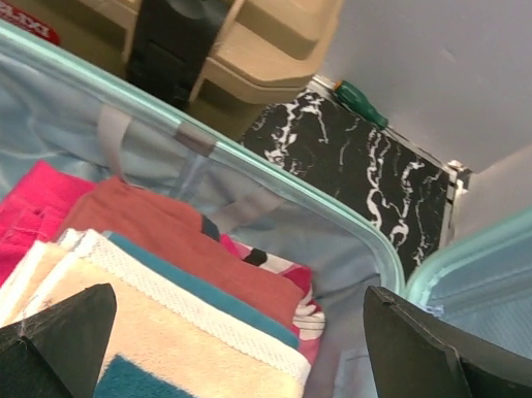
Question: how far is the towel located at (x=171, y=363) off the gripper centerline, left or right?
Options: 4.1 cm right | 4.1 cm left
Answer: 4.1 cm left

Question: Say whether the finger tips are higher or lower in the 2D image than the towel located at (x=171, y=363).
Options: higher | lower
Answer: higher

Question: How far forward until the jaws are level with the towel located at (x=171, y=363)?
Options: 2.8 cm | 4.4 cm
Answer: 2.8 cm

